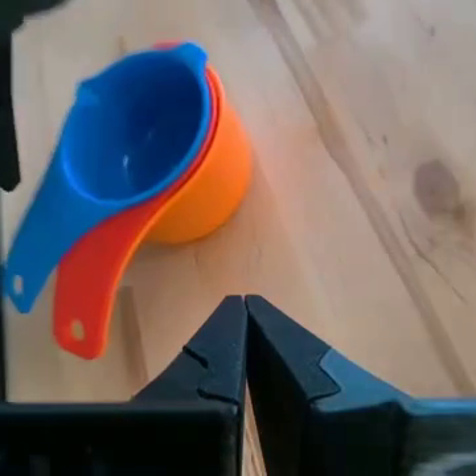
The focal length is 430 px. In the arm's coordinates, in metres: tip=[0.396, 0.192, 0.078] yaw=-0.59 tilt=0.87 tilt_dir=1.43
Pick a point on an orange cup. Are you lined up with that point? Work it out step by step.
Orange cup: pixel (200, 202)
Spot straight below the gripper: (329, 356)
Gap right in the image ≈ -0.039 m
Gap up in the image ≈ 0.062 m
Image right, in the arm's axes = (cos(yaw), sin(yaw)) = (cos(-0.59), sin(-0.59)) = (0.831, -0.556)
Image up, in the arm's axes = (-sin(yaw), cos(yaw)) = (0.556, 0.831)
Move = gap right * image right + gap up * image up = -0.039 * (0.831, -0.556) + 0.062 * (0.556, 0.831) = (0.002, 0.073) m
New position = tip + move = (0.396, 0.192) + (0.002, 0.073) = (0.398, 0.265) m
Length of the move = sqrt(0.002^2 + 0.073^2) = 0.073 m
Lined up (within 0.02 m)? 0.073 >= 0.02, so no
